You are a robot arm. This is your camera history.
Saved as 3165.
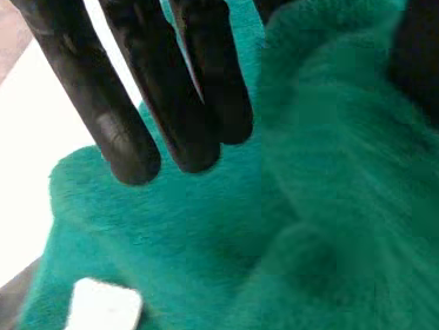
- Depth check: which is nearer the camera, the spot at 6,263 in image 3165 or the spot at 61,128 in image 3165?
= spot at 6,263 in image 3165
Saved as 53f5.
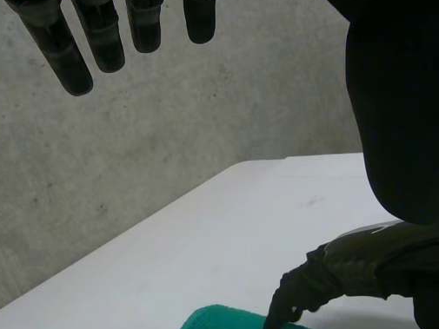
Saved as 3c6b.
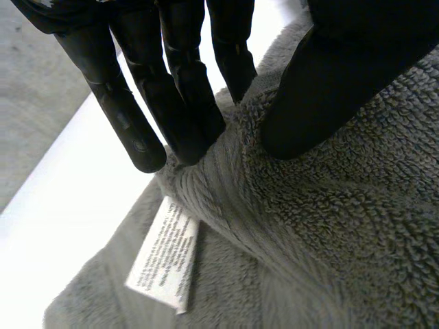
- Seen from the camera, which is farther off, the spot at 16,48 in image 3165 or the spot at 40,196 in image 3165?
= spot at 16,48 in image 3165
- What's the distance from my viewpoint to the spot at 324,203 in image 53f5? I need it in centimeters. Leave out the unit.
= 58.3
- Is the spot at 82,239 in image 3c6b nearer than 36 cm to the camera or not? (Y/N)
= Y
